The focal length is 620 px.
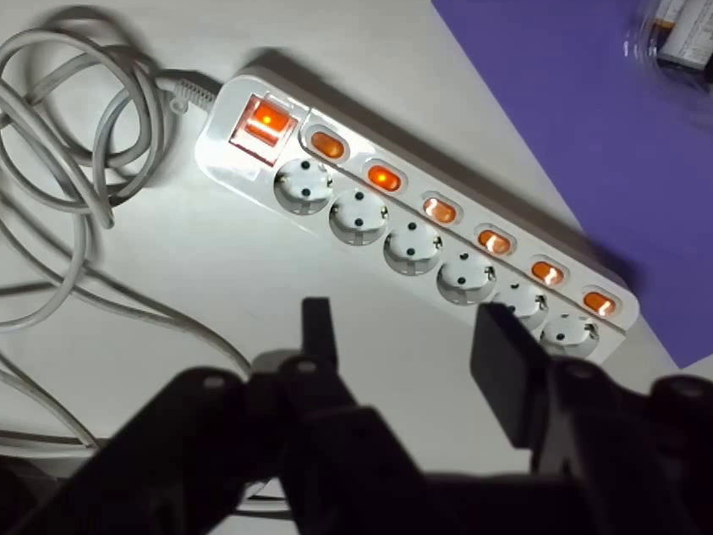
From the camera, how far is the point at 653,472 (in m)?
0.094

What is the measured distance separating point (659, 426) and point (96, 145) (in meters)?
0.402

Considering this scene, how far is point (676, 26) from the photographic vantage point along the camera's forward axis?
36.3 cm

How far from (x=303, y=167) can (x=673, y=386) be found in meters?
0.315

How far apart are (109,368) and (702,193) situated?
0.467 metres

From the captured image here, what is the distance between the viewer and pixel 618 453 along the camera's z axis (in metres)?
0.098

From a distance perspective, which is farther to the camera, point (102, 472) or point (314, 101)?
point (314, 101)

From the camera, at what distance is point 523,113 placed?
0.418m

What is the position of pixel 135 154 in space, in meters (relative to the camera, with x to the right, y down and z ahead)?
(-0.157, -0.080, 0.427)

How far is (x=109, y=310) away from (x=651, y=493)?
449 mm

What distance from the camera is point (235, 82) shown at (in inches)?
14.71

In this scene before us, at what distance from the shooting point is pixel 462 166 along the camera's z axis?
434 mm

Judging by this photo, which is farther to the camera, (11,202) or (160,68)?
(11,202)

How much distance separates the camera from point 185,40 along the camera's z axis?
0.403 meters

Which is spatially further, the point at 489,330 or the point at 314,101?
the point at 314,101

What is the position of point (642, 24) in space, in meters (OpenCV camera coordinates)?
(0.163, -0.139, 0.376)

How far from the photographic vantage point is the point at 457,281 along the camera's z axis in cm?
44.6
